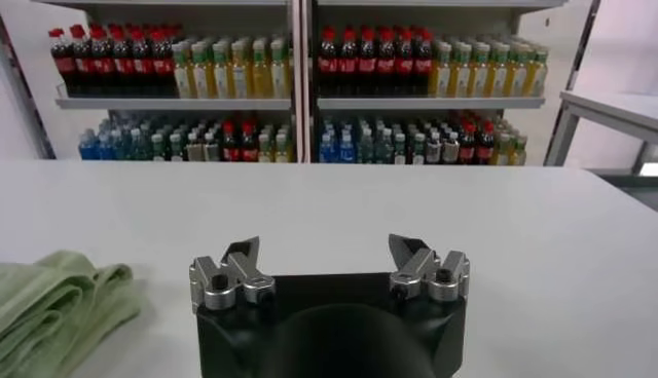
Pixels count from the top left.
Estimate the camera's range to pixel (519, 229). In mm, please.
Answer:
It's about 389 mm away.
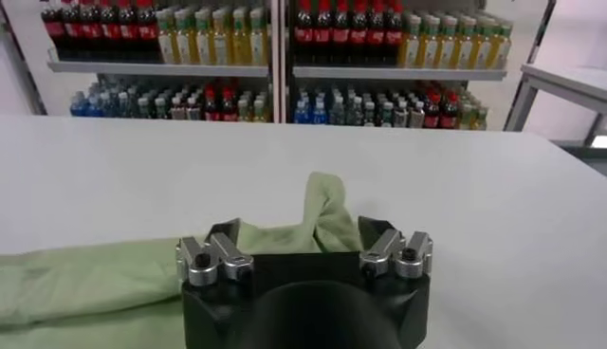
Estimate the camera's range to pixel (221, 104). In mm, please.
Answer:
It's about 1389 mm away.
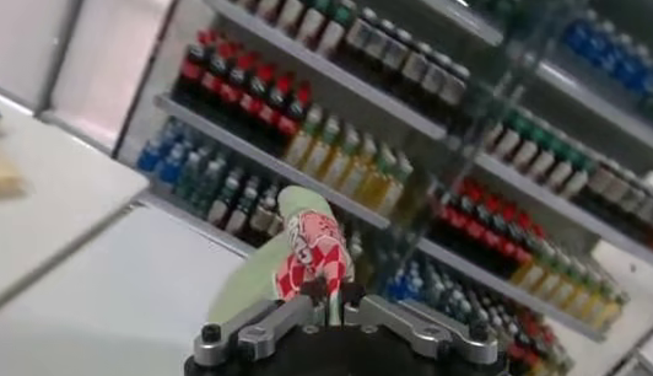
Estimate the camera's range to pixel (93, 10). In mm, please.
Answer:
It's about 1908 mm away.
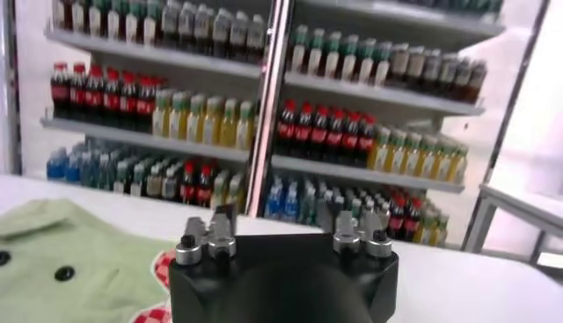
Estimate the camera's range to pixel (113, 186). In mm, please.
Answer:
It's about 1306 mm away.
